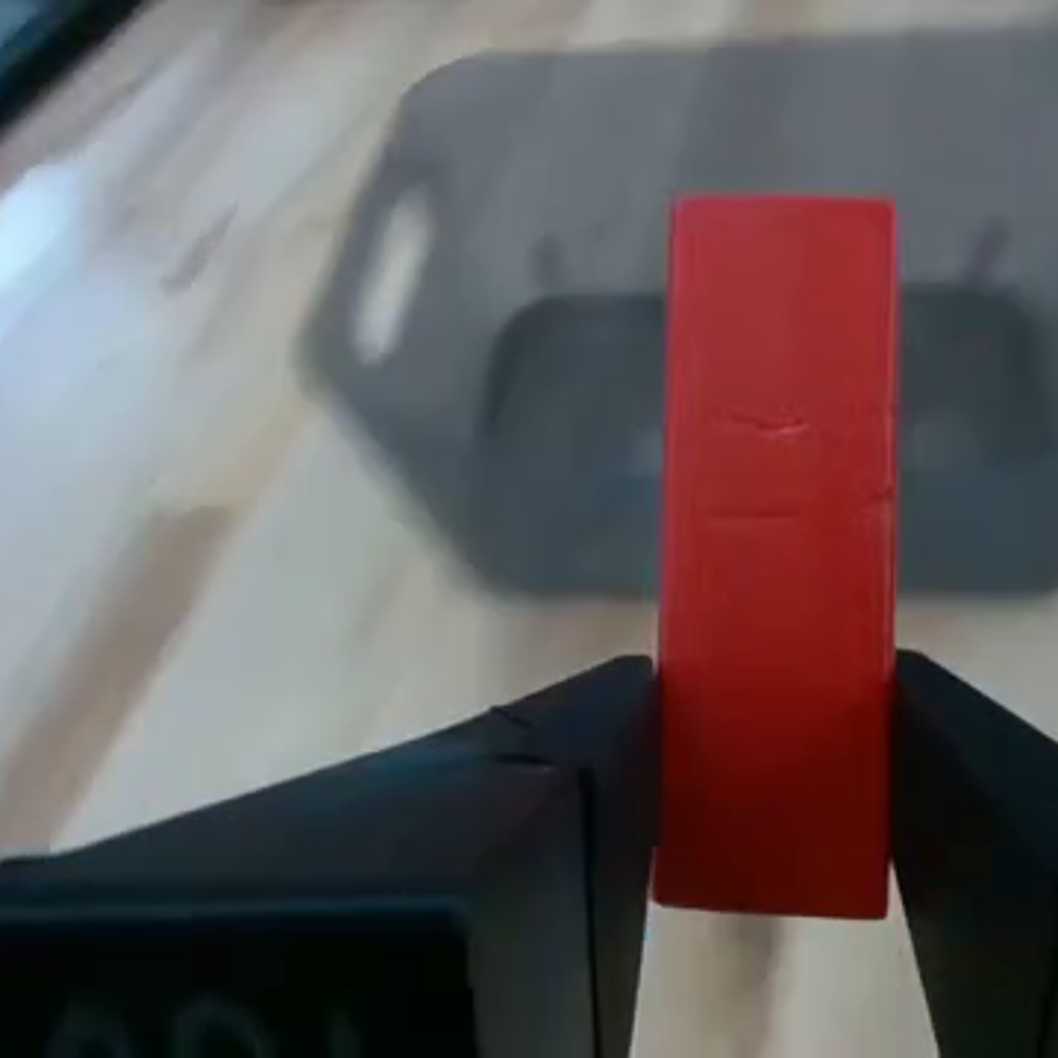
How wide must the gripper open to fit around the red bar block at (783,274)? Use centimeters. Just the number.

2.3

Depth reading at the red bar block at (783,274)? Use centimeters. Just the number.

10.1

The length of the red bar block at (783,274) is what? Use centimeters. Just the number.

7.5

